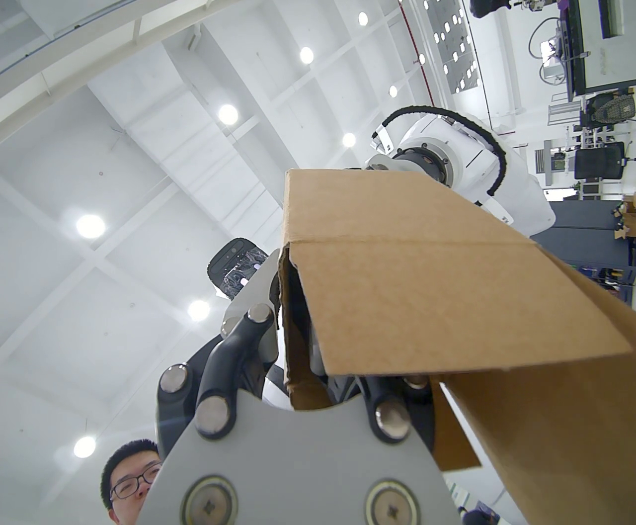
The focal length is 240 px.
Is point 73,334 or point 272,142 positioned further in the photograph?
point 272,142

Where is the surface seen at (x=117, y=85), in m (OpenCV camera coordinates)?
(-2.116, -1.859, 2.461)

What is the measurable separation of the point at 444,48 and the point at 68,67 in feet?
20.321

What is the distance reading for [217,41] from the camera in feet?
10.159

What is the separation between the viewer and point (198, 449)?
0.187 ft

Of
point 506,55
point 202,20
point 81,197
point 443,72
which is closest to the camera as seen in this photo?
point 81,197

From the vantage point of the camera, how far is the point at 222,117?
130.82 inches

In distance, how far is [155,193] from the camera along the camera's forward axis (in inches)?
114.13

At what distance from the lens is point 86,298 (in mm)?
2658

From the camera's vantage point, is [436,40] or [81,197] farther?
[436,40]

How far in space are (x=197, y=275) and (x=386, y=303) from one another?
345.9cm

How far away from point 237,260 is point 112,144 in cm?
323.6

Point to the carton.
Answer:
(421, 279)

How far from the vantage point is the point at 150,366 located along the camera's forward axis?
10.082ft

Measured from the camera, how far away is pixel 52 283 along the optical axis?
8.054 ft

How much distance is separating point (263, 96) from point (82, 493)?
234.66 inches

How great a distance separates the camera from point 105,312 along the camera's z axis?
276.8 cm

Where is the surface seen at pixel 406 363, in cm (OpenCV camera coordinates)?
(2.7, 3.1, 6.6)
